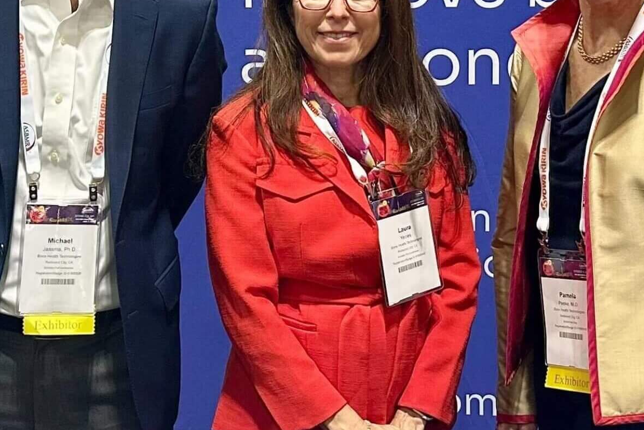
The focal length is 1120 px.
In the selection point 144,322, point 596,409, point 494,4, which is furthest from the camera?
point 494,4

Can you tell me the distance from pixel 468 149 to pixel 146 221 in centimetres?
58

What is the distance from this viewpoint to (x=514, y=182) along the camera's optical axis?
192 cm

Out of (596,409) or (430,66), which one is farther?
(430,66)

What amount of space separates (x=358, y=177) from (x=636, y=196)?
17.6 inches

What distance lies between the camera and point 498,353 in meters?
2.00

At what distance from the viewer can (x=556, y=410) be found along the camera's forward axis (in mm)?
1832

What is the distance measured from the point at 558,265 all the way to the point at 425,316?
0.26 metres

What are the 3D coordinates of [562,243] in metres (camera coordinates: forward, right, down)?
(1.77, 0.38, 0.05)

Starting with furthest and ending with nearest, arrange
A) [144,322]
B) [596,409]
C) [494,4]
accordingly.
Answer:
[494,4]
[144,322]
[596,409]

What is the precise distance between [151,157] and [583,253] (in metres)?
0.77

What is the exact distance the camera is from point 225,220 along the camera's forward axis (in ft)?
6.08

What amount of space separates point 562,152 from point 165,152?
73 cm

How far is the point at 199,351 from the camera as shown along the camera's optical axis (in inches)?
113

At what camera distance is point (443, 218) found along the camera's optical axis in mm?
1918

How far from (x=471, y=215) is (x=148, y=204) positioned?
627mm

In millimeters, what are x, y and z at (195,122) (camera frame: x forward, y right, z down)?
(2093, -233, -173)

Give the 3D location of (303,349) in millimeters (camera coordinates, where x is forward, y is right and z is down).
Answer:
(1840, -28, 217)

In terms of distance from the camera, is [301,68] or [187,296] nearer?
[301,68]

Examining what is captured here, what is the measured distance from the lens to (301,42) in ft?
6.25

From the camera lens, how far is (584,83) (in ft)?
5.83

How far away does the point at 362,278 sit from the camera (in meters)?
1.85
